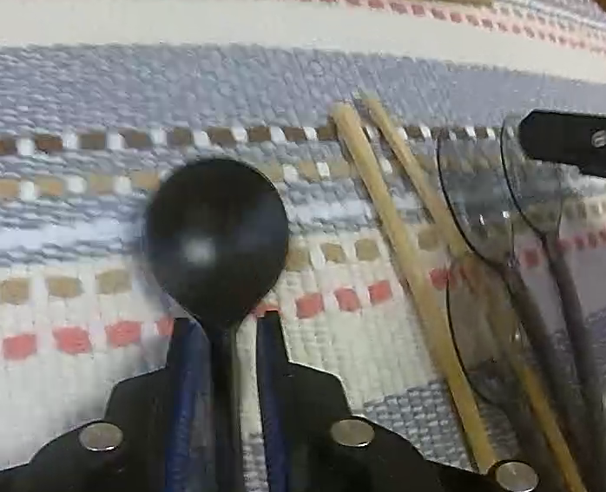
1. Need depth of the spot at pixel (451, 119) from the camera.
20.9 cm
2. The spot at pixel (181, 430) — depth?
8.8 cm
3. Guess how far the spot at pixel (604, 490) is from the lens.
16.9 cm
4. what is distance of the spot at pixel (148, 167) to the camera
14.5 cm
5. What depth would a depth sensor at the camera report for the spot at pixel (202, 328)?
12.8 cm
